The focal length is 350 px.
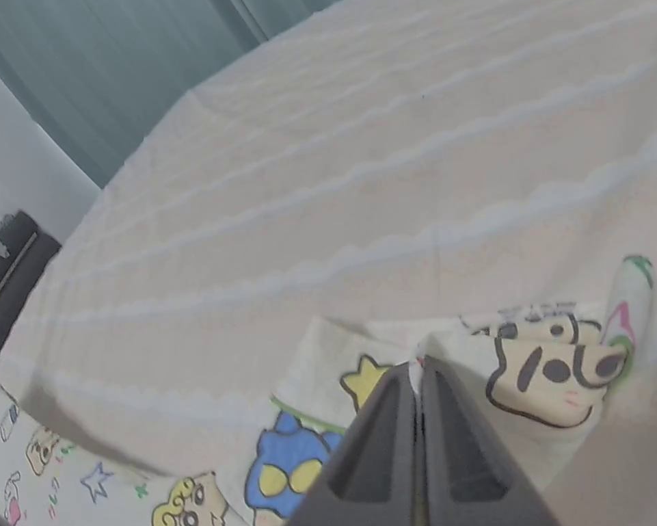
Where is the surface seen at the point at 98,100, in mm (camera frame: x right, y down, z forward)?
(-1239, -758, 1599)

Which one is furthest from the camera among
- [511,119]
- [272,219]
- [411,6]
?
[411,6]

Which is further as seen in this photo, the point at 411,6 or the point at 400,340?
the point at 411,6

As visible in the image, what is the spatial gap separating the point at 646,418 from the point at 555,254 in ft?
0.232

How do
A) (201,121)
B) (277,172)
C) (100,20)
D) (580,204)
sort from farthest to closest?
(100,20) > (201,121) > (277,172) > (580,204)

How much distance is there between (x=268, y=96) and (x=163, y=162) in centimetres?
25.6

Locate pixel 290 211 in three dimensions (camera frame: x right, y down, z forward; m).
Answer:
(-0.028, -0.037, 0.262)

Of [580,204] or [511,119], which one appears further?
[511,119]

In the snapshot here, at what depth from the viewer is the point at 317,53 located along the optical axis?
1.722ft

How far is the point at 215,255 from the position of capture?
29.0 cm

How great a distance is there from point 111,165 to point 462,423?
7.891 ft

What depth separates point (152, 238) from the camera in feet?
1.329

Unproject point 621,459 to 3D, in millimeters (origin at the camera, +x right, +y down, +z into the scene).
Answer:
(80, 64, 77)

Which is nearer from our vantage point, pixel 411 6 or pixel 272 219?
pixel 272 219

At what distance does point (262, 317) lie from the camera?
8.38 inches

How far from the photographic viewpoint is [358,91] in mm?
332

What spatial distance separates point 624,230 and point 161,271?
1.162 ft

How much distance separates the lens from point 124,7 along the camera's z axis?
3.898 feet

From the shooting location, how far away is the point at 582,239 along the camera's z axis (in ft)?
0.391

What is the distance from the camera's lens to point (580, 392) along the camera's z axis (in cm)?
8.3

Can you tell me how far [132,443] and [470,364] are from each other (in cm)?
22.1

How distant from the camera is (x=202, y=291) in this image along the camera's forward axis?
10.66 inches
